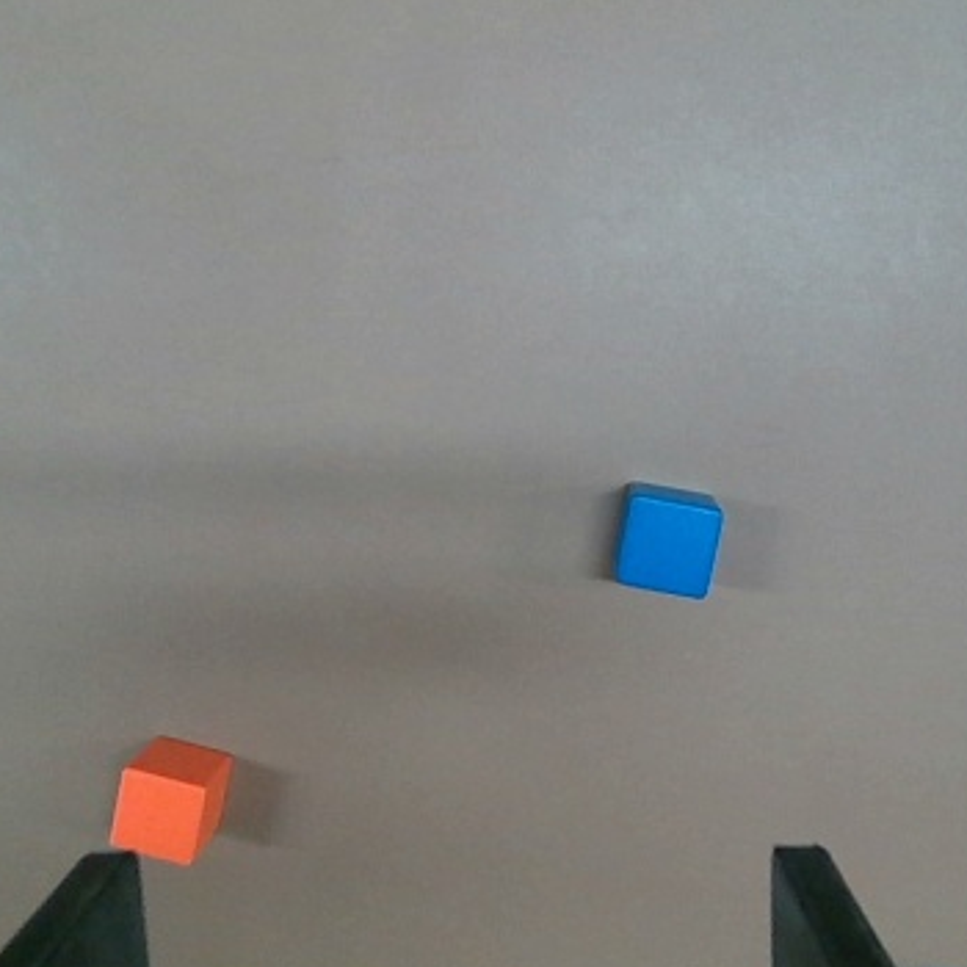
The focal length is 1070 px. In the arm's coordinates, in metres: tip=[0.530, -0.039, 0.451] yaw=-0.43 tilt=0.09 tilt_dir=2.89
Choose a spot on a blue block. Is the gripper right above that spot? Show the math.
Blue block: at (672, 526)
Spot straight below the gripper: (571, 475)
Error right in the image ~ 0.055 m
Error up in the image ~ -0.021 m
Image right, in the arm's axes = (cos(yaw), sin(yaw)) = (cos(-0.43), sin(-0.43)) = (0.909, -0.417)
Image up, in the arm's axes = (-sin(yaw), cos(yaw)) = (0.417, 0.909)
Move = error right * image right + error up * image up = 0.055 * (0.909, -0.417) + (-0.021) * (0.417, 0.909) = (0.041, -0.042) m
Goal = tip + move = (0.530, -0.039) + (0.041, -0.042) = (0.571, -0.081) m
Distance to move = sqrt(0.041**2 + (-0.042)**2) = 0.059 m
Lined up (within 0.02 m)? 0.059 >= 0.02, so no
